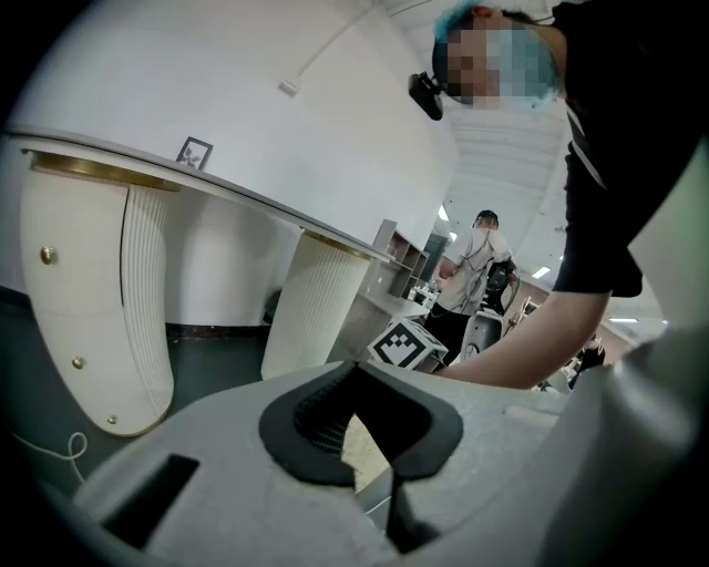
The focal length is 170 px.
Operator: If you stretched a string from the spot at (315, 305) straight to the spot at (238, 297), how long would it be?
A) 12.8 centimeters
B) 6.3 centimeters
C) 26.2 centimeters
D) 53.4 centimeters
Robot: D)
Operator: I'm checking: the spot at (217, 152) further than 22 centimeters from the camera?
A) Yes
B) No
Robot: A)
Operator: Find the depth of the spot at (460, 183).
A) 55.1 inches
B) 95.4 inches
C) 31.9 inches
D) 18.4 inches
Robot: B)
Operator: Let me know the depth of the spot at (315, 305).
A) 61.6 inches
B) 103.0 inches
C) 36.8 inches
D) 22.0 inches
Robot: D)
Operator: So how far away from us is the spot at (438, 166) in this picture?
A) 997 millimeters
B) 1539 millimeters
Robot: B)
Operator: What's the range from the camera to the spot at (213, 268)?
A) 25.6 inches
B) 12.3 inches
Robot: A)
